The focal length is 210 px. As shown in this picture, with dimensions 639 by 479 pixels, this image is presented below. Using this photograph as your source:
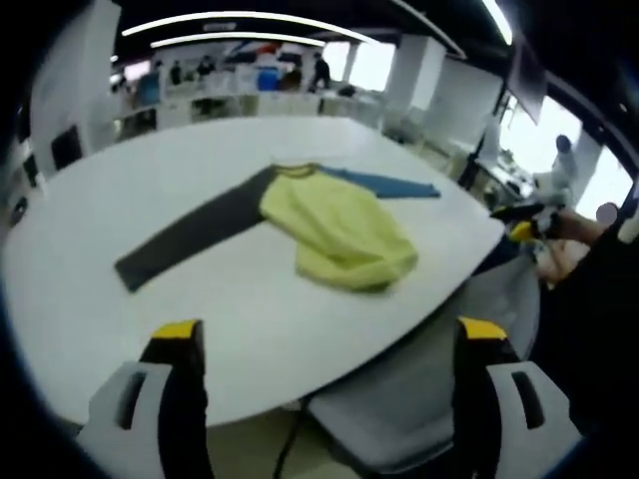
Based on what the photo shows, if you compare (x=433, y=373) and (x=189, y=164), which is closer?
(x=433, y=373)

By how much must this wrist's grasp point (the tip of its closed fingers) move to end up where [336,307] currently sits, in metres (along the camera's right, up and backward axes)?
(0.016, -0.060, -0.179)

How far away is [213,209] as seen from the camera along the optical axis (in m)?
0.398

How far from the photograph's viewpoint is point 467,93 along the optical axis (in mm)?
3117

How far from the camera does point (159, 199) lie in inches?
15.14

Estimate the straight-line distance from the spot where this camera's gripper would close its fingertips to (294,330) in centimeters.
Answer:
16.7

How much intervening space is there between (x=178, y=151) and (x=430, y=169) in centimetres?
105.3

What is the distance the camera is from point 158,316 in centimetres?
21.5

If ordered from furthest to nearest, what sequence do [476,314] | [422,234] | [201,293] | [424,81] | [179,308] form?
[424,81], [422,234], [476,314], [201,293], [179,308]

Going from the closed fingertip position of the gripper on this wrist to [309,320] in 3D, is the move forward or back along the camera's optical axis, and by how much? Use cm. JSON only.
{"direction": "forward", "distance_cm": 15.5}

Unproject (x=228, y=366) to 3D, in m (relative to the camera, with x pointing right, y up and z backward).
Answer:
(-0.123, -0.164, -0.204)

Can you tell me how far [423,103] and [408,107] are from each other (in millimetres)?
770

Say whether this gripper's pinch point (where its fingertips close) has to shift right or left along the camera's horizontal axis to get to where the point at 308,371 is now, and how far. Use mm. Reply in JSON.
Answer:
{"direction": "left", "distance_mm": 22}

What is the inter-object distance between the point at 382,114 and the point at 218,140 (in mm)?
2435

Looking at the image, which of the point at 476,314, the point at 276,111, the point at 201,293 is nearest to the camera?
the point at 201,293

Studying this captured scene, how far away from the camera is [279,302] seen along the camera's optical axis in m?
0.290

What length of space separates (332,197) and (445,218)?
0.352m

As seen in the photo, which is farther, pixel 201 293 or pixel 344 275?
pixel 344 275

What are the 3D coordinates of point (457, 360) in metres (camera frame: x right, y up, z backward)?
(0.061, -0.059, -0.072)

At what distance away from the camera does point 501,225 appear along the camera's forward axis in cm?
65.4

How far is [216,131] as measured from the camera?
0.752 m

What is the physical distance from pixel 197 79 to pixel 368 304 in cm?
588.6

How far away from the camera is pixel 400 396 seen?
0.205m

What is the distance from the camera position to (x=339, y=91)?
2698mm

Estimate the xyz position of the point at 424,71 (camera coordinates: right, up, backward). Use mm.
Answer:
(1934, 3252, -2985)

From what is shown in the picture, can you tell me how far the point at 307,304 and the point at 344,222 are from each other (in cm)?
20.4

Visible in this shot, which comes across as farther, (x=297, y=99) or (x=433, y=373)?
(x=297, y=99)
